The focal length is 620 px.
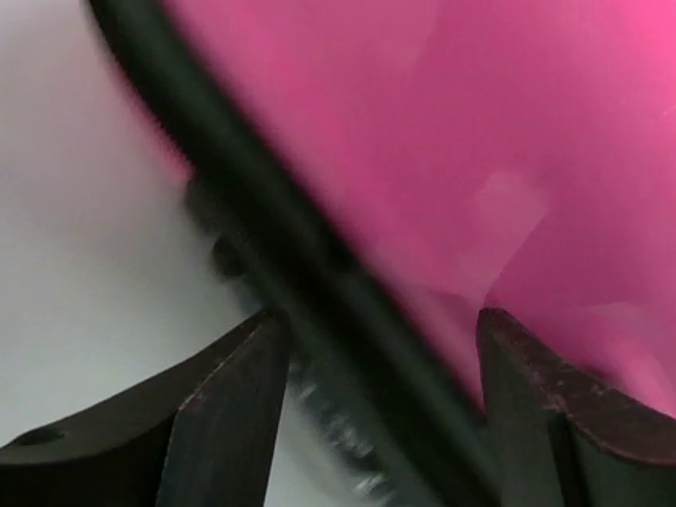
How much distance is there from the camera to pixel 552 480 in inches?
2.97

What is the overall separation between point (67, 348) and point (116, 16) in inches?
5.34

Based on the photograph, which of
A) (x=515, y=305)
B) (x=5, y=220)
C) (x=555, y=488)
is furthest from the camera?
(x=5, y=220)

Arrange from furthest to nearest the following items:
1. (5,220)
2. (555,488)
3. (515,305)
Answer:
(5,220), (515,305), (555,488)

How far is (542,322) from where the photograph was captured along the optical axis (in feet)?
0.448

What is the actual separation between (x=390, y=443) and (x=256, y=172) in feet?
0.250

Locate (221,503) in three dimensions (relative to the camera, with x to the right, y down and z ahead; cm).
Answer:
(-1.8, 3.9, 10.0)

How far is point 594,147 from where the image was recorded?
0.395 feet

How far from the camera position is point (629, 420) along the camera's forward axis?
7.5 centimetres

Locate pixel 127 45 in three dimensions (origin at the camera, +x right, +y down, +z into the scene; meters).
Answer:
(-0.048, -0.048, 0.146)

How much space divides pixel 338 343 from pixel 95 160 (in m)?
0.157

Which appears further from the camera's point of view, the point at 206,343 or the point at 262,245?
the point at 206,343

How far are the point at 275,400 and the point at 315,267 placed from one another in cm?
3.2

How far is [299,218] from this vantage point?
14.6cm

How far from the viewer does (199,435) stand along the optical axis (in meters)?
0.090

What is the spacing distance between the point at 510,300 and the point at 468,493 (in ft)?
0.183

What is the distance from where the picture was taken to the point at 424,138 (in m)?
0.130

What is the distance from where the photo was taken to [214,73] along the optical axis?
141 mm

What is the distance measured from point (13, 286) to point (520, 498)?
0.198m

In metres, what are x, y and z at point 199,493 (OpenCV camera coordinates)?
(-0.019, 0.034, 0.090)

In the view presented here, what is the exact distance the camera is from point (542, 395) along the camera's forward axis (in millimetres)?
86

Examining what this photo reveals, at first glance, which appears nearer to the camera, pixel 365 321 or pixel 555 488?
pixel 555 488

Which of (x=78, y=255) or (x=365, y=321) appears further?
(x=78, y=255)
